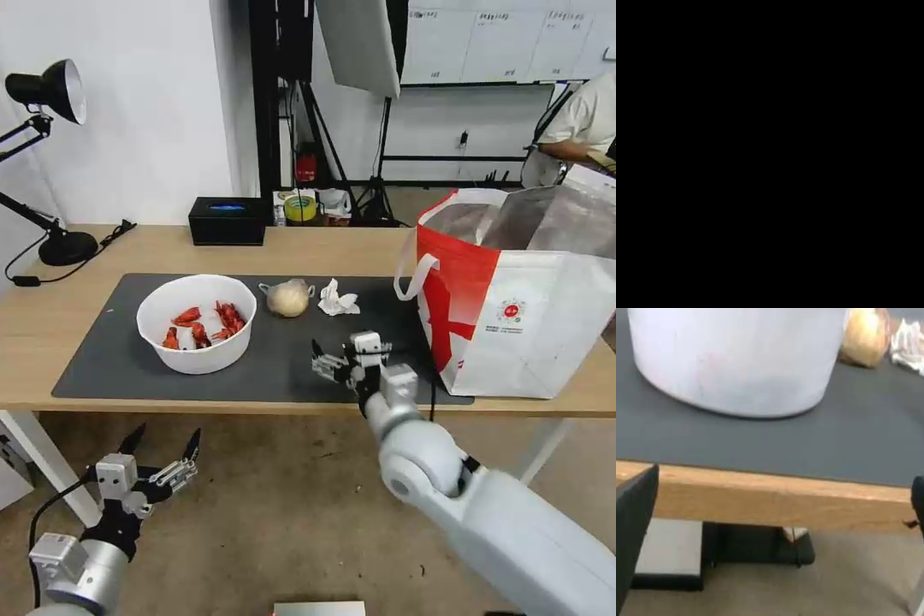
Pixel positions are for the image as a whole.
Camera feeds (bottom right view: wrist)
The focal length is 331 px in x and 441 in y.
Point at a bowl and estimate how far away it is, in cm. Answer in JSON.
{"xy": [738, 330], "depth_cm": 22.1}
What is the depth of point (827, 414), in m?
0.302
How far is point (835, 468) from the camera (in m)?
0.236
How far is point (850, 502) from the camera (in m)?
0.220
